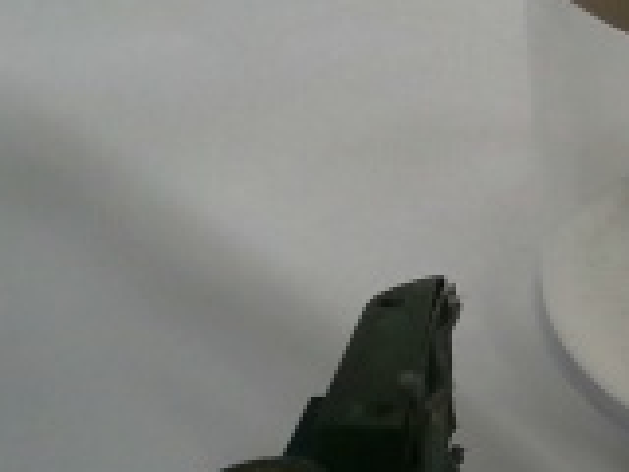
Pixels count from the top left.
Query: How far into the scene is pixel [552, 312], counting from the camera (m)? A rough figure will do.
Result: 0.16 meters from the camera.
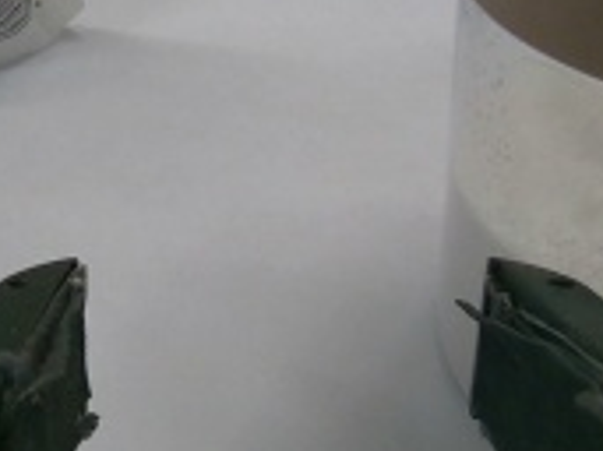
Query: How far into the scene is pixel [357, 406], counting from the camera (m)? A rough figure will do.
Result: 0.15 meters from the camera.
